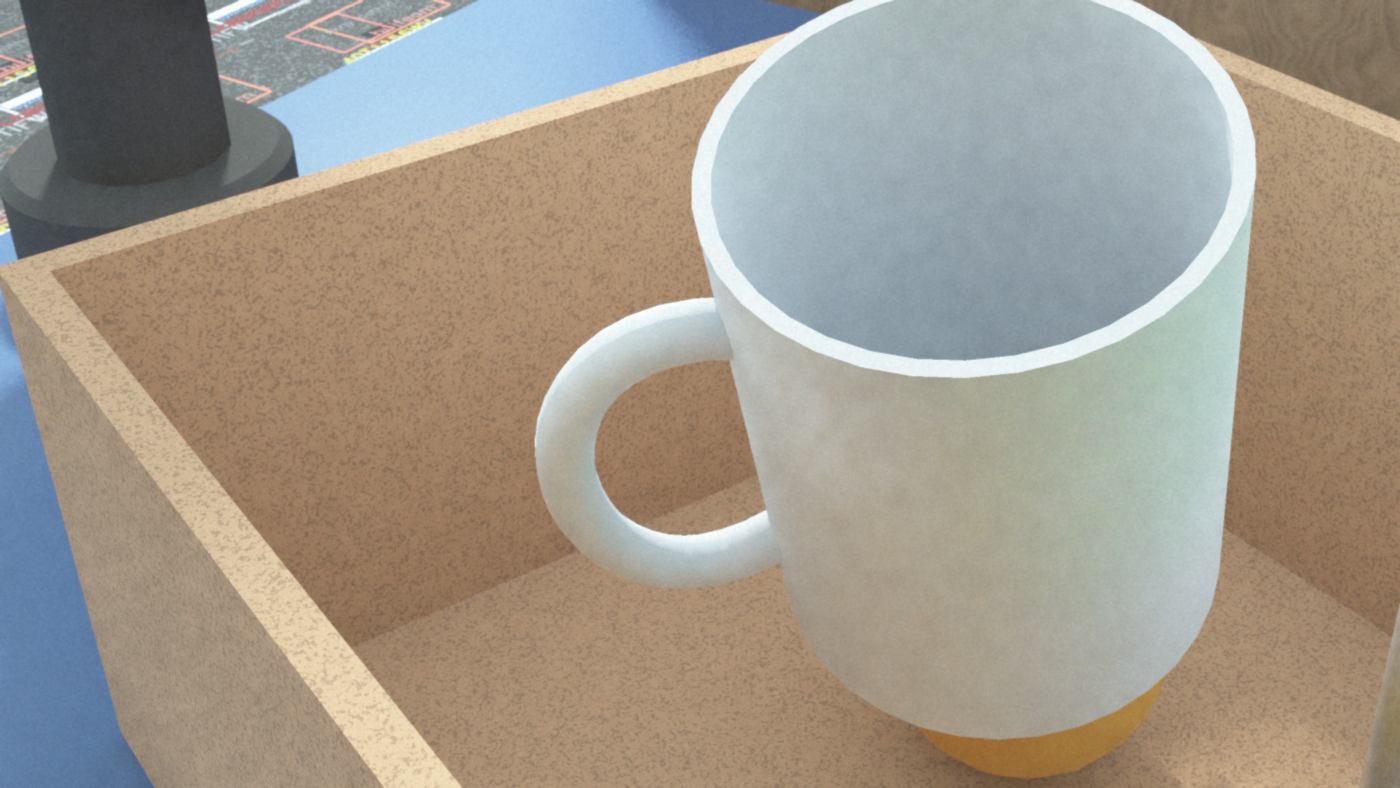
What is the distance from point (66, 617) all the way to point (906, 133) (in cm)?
25.0

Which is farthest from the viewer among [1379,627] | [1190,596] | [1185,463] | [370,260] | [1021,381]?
[1379,627]

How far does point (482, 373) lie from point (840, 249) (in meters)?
0.111

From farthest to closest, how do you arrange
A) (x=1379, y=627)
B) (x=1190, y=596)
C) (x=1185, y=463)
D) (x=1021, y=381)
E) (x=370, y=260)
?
(x=1379, y=627) > (x=370, y=260) > (x=1190, y=596) > (x=1185, y=463) > (x=1021, y=381)

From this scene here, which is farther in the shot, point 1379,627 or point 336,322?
point 1379,627

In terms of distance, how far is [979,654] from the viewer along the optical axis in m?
0.319

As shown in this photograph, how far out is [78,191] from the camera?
22.62 inches

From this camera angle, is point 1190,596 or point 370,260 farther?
point 370,260

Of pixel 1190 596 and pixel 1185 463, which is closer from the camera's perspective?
pixel 1185 463

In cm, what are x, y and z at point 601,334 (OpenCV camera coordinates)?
(-1.6, -0.9, 29.6)

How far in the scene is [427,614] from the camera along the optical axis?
0.448 metres

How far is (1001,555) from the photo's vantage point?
0.294 metres

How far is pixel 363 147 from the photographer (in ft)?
2.219

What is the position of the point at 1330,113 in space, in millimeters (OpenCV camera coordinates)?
(134, -60, 396)

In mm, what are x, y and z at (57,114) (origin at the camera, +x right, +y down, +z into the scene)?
(-197, -86, 571)

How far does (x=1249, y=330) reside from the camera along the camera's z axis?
0.437m

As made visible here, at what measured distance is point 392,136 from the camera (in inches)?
26.90

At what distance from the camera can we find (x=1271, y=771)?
1.300 ft

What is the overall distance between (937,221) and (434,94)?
1.309 feet

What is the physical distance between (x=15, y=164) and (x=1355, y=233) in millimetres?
408

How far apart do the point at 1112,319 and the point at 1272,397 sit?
9.7cm

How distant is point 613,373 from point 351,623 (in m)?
0.168

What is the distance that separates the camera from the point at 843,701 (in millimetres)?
419
